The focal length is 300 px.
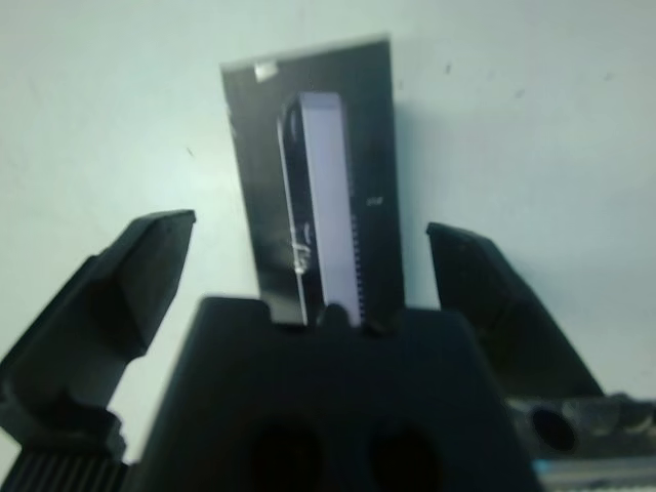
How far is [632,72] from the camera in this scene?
0.123m

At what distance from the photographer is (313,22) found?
14.0 centimetres

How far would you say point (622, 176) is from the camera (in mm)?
126

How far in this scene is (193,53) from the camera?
15.0 cm

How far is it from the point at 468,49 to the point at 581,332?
13.5 centimetres

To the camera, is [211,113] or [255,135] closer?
[255,135]

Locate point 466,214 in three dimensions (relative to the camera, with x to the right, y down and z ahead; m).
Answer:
(0.069, -0.015, 0.136)

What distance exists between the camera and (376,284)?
121 millimetres

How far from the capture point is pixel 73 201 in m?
0.163

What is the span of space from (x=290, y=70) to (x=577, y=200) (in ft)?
0.436

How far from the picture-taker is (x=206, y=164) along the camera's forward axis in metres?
0.152

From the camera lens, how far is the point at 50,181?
16.5 cm

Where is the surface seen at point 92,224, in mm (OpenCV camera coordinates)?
(-119, -12, 163)

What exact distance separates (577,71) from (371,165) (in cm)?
10.2

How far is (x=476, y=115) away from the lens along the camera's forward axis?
0.133 metres

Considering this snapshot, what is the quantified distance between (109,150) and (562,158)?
0.217 metres

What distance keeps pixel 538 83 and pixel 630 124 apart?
0.043 m

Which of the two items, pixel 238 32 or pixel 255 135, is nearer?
pixel 255 135

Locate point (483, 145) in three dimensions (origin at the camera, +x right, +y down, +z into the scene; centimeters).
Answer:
(7.5, -4.5, 13.3)

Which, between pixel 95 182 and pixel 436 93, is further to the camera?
pixel 95 182

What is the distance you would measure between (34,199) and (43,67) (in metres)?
0.073
